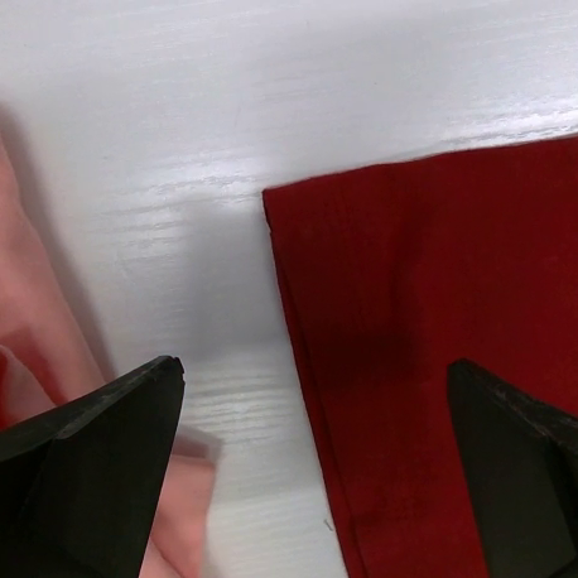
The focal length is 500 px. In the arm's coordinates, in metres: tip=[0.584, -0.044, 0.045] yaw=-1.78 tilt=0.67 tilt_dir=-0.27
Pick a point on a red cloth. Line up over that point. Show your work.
Red cloth: at (567, 264)
Going straight down, the gripper lands at: (314, 344)
Error right in the image ≈ 0.086 m
Error up in the image ≈ 0.027 m
Image right, in the arm's axes = (cos(yaw), sin(yaw)) = (cos(-1.78), sin(-1.78)) = (-0.208, -0.978)
Image up, in the arm's axes = (-sin(yaw), cos(yaw)) = (0.978, -0.208)
Move = error right × image right + error up × image up = 0.086 × (-0.208, -0.978) + 0.027 × (0.978, -0.208) = (0.009, -0.090) m
Target = tip + move = (0.584, -0.044) + (0.009, -0.090) = (0.593, -0.134) m
Distance to move = √(0.009² + (-0.090)²) = 0.090 m
Lined up before moving (within 0.02 m)? 0.090 ≥ 0.02, so no
